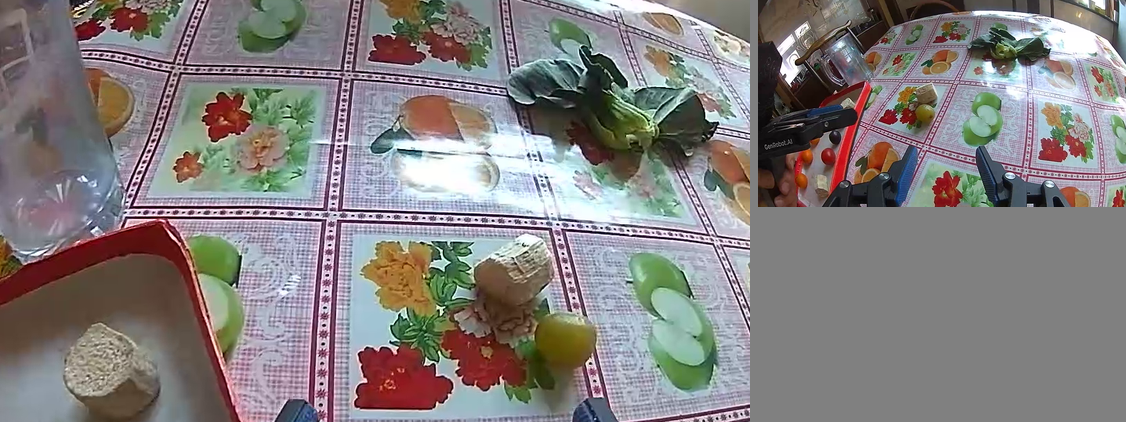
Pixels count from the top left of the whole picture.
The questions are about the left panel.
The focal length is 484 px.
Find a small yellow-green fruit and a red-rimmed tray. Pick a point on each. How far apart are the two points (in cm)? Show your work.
Small yellow-green fruit: at (563, 339), depth ≈ 20.3 cm
Red-rimmed tray: at (179, 260), depth ≈ 18.8 cm
Gap in the image plane ≈ 17.0 cm
Depth gap = 20.3 − 18.8 = 1.5 cm
Distance = √(gap in the image plane² + depth gap²) = √(17.0² + 1.5²) = 17.1 cm
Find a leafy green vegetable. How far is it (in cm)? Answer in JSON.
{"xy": [614, 103], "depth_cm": 31.1}
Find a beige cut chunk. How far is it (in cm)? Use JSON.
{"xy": [515, 269], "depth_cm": 21.6}
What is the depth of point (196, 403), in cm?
17.3
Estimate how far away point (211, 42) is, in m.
0.289
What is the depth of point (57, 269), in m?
0.173
